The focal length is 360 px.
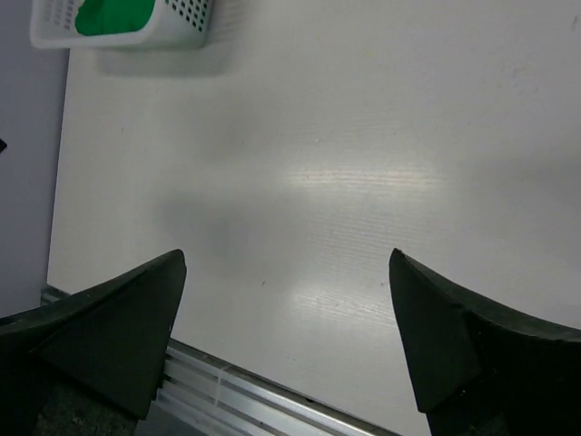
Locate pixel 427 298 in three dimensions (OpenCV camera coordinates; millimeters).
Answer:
(38, 24, 104)

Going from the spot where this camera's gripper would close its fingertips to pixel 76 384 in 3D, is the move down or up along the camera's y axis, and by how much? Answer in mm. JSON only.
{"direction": "down", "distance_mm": 19}

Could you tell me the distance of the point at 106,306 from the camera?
0.09 meters

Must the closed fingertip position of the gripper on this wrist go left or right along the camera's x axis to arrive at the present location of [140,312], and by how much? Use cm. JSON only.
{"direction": "left", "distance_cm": 4.3}

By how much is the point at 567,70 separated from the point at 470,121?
7.7cm

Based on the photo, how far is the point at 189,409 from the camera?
0.48 m

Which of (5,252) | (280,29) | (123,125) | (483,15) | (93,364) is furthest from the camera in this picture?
(5,252)

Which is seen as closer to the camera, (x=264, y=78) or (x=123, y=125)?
(x=264, y=78)

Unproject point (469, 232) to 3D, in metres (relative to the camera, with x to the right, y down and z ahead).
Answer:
(0.151, 0.014, 0.313)

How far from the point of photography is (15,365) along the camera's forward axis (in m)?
0.06

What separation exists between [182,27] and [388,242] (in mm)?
372

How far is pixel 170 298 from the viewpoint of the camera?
13.3cm

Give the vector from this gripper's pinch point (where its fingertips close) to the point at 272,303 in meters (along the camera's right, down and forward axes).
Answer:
(-0.024, 0.085, 0.272)

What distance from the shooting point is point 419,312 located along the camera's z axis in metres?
0.11

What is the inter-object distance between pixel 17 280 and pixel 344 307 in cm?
68.4

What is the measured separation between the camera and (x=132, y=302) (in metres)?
0.10

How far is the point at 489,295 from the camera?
0.30 meters

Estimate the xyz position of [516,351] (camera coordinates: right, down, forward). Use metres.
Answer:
(0.038, 0.024, 0.061)

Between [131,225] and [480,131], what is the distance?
0.52m

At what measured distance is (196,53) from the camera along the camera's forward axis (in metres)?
0.52

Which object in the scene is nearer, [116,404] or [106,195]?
[116,404]

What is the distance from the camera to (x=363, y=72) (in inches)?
14.80

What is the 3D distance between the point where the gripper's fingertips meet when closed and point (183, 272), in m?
0.04

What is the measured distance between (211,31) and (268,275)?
355 millimetres

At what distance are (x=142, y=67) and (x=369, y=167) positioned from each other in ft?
1.47

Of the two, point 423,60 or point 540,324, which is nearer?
point 540,324

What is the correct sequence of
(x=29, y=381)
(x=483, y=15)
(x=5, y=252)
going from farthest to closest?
(x=5, y=252) > (x=483, y=15) > (x=29, y=381)
